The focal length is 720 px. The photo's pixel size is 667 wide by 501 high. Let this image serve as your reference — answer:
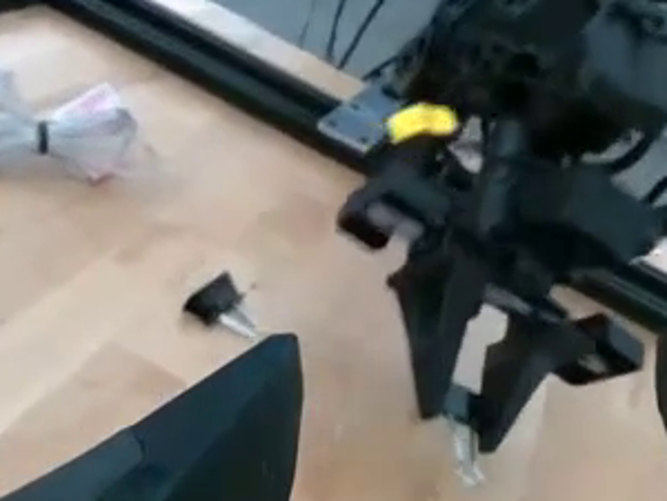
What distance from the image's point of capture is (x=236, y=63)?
26.29 inches

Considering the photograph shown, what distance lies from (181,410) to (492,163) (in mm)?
318

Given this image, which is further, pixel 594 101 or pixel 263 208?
pixel 263 208

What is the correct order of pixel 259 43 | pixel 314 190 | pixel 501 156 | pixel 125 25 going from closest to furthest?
pixel 501 156
pixel 314 190
pixel 125 25
pixel 259 43

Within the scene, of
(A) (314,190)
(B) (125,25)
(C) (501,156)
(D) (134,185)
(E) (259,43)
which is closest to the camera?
(C) (501,156)

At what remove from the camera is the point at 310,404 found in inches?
15.86

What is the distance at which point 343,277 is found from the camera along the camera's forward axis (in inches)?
19.62

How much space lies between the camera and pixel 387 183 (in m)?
0.352

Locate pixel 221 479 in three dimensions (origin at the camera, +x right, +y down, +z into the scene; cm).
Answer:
(-1.1, 2.3, 7.6)

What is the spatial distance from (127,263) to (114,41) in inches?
11.55

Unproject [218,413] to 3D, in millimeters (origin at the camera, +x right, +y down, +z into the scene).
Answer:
(-12, 18, 81)

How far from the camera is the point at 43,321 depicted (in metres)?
0.392

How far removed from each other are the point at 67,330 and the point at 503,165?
0.803 feet

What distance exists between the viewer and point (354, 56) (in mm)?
3082

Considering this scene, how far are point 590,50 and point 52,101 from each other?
0.396 meters

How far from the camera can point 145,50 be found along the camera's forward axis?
0.648 metres

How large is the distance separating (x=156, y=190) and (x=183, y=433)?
17.73 inches

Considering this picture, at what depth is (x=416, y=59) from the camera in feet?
1.876

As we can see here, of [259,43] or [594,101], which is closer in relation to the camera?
[594,101]

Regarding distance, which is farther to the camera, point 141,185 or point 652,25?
point 141,185

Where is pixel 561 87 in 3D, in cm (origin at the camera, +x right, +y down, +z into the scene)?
(11.8, -8.4, 35.9)

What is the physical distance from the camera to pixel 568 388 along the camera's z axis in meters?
0.481

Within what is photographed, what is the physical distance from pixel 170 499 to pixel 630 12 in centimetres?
37.3
